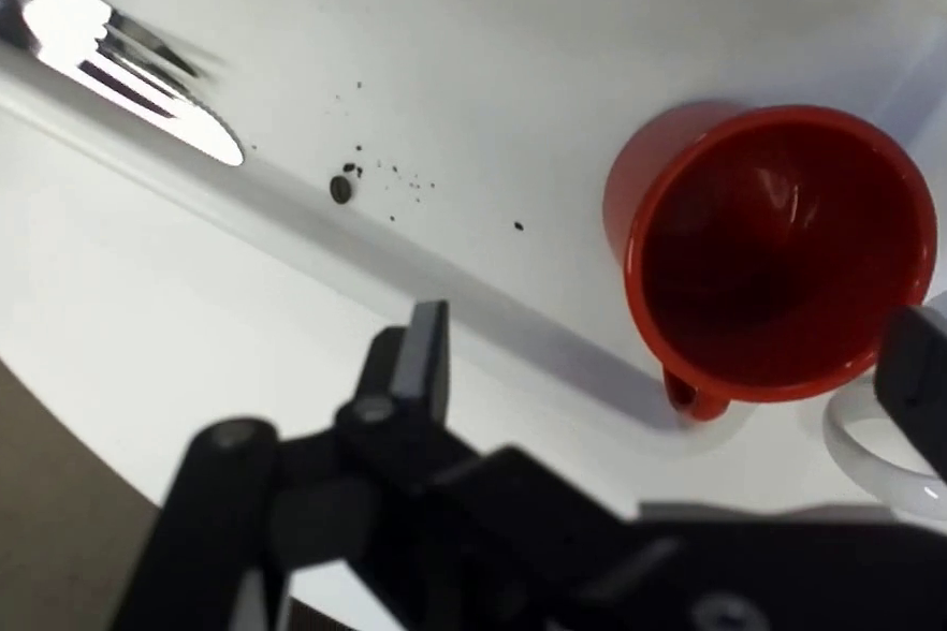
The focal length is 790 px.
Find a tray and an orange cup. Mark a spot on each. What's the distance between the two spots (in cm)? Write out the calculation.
Tray: at (490, 9), depth ≈ 28.4 cm
Orange cup: at (782, 249), depth ≈ 30.3 cm
Gap across the image ≈ 14.2 cm
Depth gap = 30.3 − 28.4 = 1.9 cm
Straight-line distance = √(gap across the image² + depth gap²) = √(14.2² + 1.9²) = 14.3 cm
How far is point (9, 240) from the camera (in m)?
0.310
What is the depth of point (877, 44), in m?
0.290
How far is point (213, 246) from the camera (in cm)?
31.1
